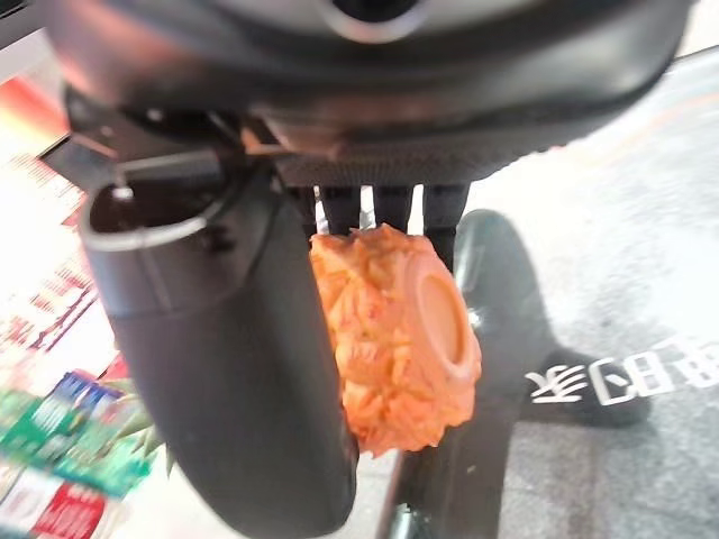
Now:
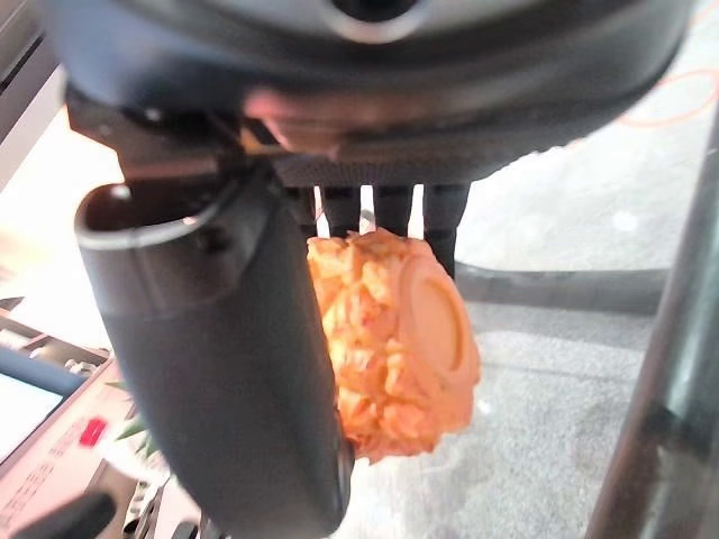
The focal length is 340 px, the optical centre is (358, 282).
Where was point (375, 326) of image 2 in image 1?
moved
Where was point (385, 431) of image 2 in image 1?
moved
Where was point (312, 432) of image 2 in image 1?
on the gripper
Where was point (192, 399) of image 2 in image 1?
on the gripper
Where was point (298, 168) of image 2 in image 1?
on the gripper
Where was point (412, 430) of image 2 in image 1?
moved
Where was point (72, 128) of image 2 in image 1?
on the gripper
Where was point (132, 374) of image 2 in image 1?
on the gripper
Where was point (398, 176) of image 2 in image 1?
on the gripper
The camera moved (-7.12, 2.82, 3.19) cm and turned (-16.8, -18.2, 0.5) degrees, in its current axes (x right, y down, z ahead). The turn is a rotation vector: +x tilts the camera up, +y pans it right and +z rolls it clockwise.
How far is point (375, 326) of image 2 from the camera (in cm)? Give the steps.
Same point in image 1: it moved, so can't triangulate
Depth ≈ 10.9 cm
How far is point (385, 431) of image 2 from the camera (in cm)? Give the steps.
Same point in image 1: it moved, so can't triangulate
Depth ≈ 11.1 cm
